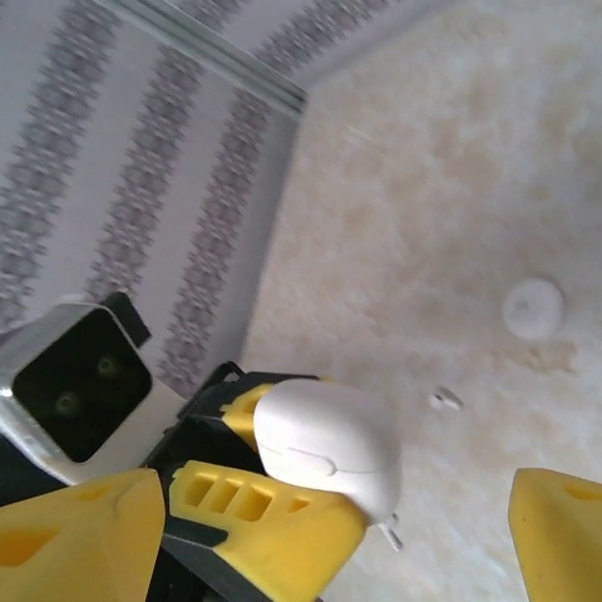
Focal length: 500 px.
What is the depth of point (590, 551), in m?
0.07
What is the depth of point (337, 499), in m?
0.14
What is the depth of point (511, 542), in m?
0.37
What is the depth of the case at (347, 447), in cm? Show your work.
Actual size ~ 4.6 cm
Endpoints: (257, 404), (402, 474)
Size in pixels = sqrt((402 - 257)**2 + (474 - 404)**2) = 161 px
Depth = focal length * actual size / size in pixels = 500 * 4.6 / 161 = 14.3 cm
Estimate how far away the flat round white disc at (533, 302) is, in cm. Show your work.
Actual size ~ 5.1 cm
Endpoints: (533, 277), (533, 340)
Size in pixels = 340 - 277 = 63 px
Depth = focal length * actual size / size in pixels = 500 * 5.1 / 63 = 40.5 cm
